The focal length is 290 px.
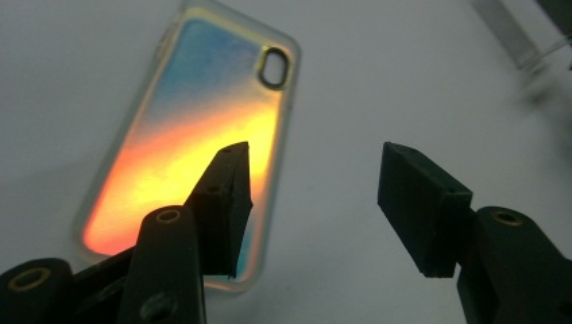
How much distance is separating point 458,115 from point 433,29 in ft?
0.33

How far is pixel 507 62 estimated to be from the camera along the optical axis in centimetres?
34.5

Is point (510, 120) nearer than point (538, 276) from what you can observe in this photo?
No

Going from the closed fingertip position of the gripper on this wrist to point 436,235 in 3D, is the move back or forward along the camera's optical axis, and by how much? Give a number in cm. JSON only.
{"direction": "back", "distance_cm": 3.8}

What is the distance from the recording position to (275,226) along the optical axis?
148 millimetres

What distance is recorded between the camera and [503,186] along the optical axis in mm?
250

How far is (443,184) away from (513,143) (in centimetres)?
28.0

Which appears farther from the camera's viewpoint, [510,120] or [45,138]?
[510,120]

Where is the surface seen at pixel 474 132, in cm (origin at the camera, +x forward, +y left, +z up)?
(25.9, -16.8, 2.6)

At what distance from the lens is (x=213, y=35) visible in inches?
6.76

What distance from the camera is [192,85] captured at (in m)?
0.15

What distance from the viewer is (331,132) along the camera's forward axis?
0.19 meters

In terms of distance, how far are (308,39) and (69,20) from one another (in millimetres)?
139

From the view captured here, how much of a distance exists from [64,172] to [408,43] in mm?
272

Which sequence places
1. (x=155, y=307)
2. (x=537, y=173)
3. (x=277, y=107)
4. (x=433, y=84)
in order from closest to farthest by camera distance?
(x=155, y=307) < (x=277, y=107) < (x=433, y=84) < (x=537, y=173)

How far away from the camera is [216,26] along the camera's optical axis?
0.17 meters

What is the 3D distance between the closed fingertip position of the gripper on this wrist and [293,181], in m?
0.05

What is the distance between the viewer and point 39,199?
11.0 cm

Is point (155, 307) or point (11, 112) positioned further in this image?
point (11, 112)

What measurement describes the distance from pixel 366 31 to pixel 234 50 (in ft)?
0.41

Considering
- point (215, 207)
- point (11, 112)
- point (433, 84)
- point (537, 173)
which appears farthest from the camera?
point (537, 173)

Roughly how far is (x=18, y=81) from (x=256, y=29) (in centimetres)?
12.6

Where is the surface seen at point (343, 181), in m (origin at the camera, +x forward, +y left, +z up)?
(0.177, -0.034, -0.012)

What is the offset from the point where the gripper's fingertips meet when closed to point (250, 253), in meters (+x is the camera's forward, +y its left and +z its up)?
(0.026, 0.027, -0.041)

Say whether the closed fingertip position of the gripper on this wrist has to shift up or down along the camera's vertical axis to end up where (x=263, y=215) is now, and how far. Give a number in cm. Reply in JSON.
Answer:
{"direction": "down", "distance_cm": 2.5}

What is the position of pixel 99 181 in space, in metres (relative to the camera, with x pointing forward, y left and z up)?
(0.121, 0.077, -0.008)

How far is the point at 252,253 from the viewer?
13.8 cm
